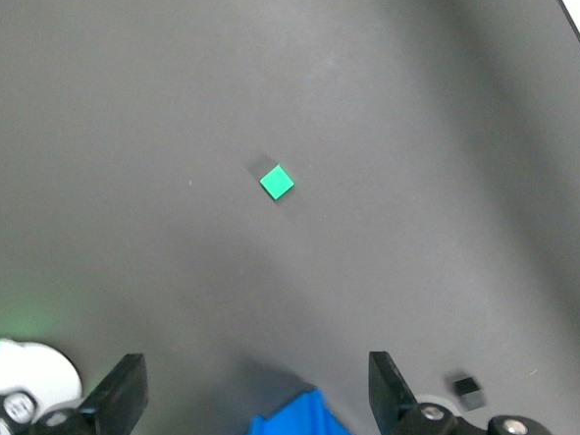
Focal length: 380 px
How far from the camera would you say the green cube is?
0.545 m

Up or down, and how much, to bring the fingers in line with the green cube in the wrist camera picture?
up by 0.101 m

